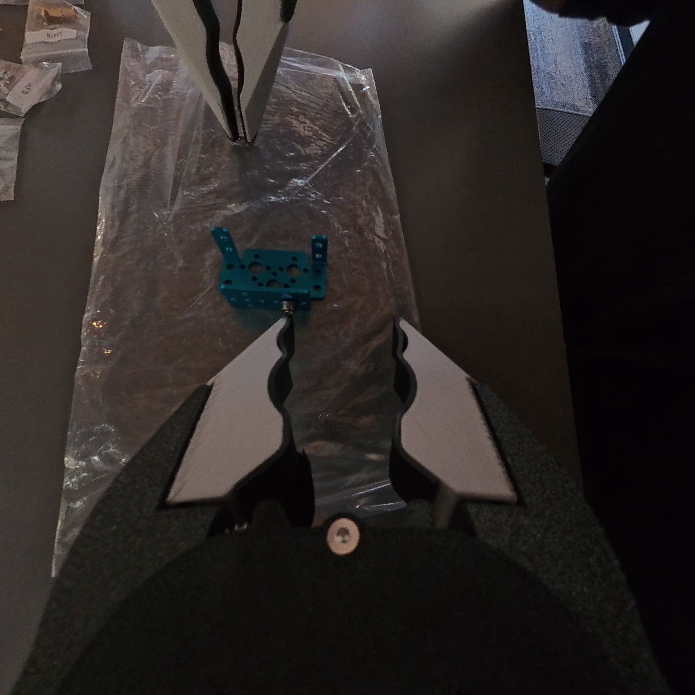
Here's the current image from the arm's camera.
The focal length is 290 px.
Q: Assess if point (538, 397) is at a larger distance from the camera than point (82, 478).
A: yep
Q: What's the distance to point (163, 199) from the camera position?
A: 17.2 cm
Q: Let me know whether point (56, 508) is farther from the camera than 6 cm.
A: yep
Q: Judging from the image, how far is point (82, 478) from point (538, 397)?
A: 23.1 cm
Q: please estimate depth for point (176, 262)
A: 16.2 cm
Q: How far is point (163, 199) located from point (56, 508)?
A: 16.4 cm
